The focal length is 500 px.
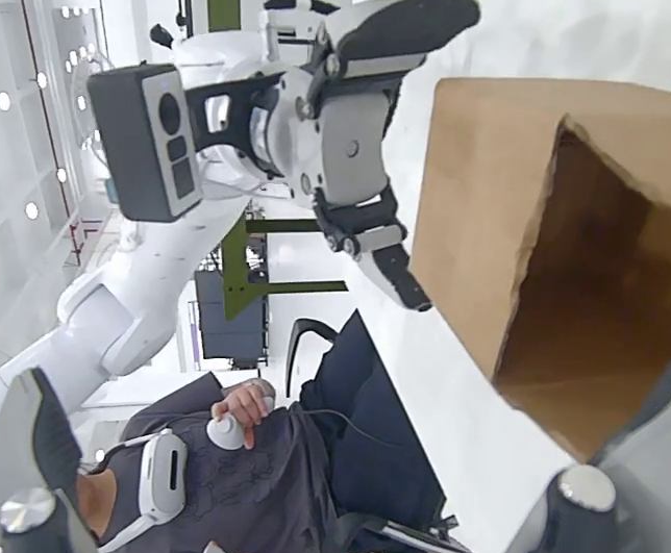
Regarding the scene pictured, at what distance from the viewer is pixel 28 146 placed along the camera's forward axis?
6.49 metres

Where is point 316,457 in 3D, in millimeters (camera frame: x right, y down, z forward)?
(-38, 319, 852)

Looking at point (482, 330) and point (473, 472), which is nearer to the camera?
point (482, 330)

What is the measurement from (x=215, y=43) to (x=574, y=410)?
1.054 ft

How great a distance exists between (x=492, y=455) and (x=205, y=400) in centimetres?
78.0

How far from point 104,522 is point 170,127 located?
0.83 meters

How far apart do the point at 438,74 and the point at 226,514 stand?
2.490 feet

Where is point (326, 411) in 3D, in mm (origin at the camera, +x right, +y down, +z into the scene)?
(-21, 247, 898)

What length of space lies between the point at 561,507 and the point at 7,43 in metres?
7.94

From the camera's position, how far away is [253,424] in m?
0.87

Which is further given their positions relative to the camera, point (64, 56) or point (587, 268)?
point (64, 56)

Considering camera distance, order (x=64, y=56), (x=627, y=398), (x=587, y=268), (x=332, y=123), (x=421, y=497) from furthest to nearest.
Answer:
(x=64, y=56) → (x=421, y=497) → (x=332, y=123) → (x=587, y=268) → (x=627, y=398)

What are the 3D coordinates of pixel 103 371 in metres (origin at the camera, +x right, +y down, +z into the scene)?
(-0.237, 0.094, 0.488)

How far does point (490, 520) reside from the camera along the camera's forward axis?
329 millimetres

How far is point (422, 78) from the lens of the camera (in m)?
0.40

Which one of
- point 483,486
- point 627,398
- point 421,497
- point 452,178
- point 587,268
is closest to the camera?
point 627,398

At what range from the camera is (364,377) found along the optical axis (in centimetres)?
84.0

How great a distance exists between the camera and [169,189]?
0.759 feet

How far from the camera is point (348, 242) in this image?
0.27m

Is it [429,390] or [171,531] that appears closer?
[429,390]

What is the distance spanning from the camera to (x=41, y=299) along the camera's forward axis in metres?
6.26

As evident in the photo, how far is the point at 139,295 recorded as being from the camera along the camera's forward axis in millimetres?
462
